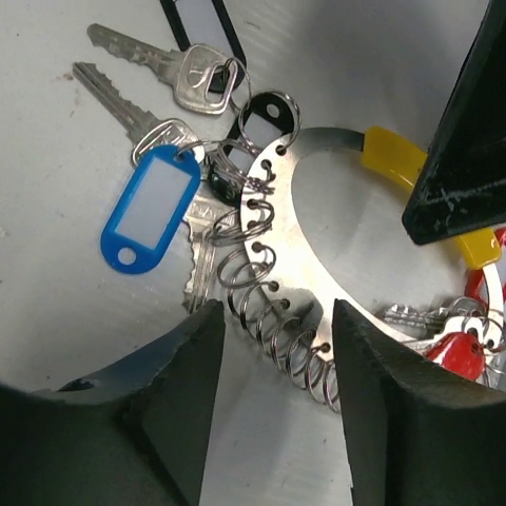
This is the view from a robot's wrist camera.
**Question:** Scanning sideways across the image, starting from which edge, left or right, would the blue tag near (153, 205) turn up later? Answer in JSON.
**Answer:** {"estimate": "right"}

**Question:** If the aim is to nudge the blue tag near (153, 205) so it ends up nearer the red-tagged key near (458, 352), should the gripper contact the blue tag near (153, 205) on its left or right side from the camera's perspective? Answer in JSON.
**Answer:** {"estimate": "left"}

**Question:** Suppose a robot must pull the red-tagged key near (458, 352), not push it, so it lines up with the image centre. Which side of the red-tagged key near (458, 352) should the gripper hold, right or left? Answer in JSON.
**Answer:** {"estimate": "left"}

